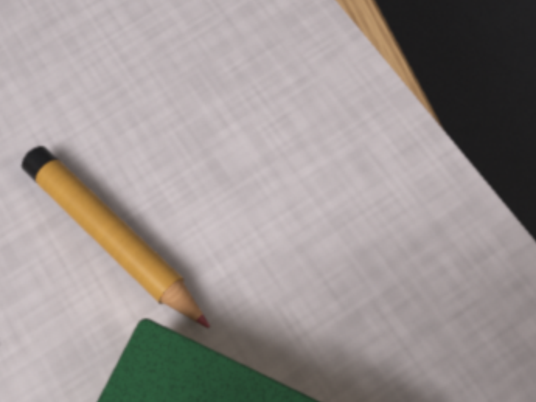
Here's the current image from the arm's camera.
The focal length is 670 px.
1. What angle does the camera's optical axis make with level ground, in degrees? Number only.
70
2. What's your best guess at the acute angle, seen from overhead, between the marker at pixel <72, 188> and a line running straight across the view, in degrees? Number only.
43
